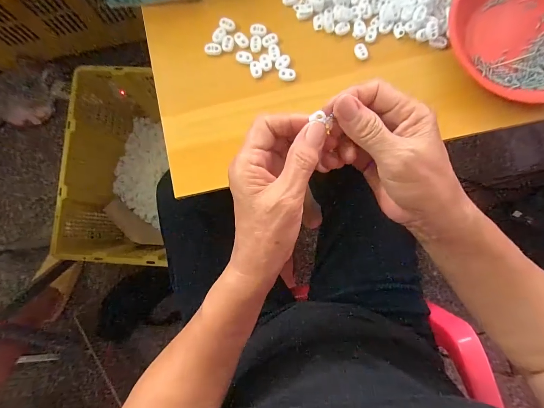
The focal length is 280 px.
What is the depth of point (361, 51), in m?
0.371
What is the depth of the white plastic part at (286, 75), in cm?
37.3
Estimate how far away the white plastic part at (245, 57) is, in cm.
37.5
